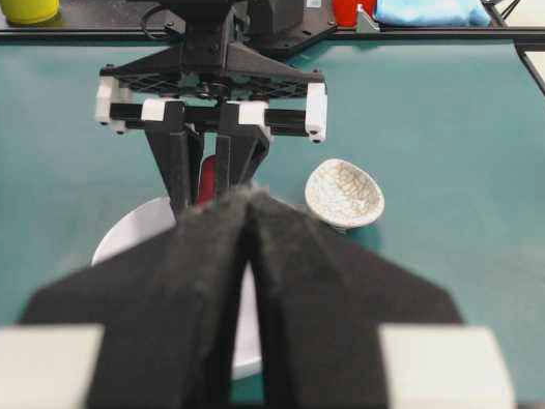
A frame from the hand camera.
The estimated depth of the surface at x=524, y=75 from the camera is 757 millimeters.
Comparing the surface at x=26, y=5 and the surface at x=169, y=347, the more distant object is the surface at x=26, y=5.
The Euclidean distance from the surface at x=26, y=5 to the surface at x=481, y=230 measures 601 millimeters.
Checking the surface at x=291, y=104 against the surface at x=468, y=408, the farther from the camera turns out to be the surface at x=291, y=104.
